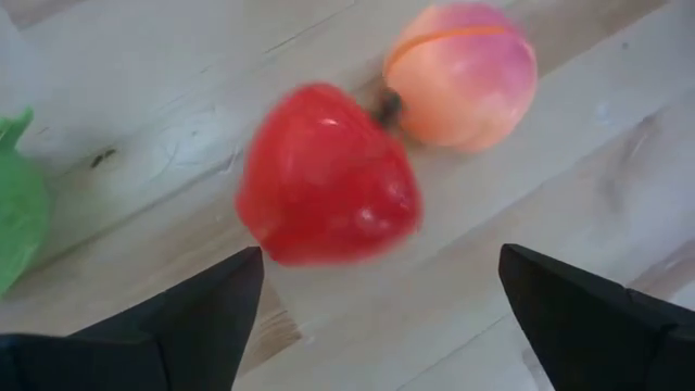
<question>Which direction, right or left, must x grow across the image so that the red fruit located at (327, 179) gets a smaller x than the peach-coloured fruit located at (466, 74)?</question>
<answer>right</answer>
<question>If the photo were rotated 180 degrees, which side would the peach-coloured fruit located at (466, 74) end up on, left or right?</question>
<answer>left</answer>
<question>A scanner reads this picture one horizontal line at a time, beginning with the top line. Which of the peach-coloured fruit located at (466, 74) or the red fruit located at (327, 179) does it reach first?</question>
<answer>the peach-coloured fruit</answer>
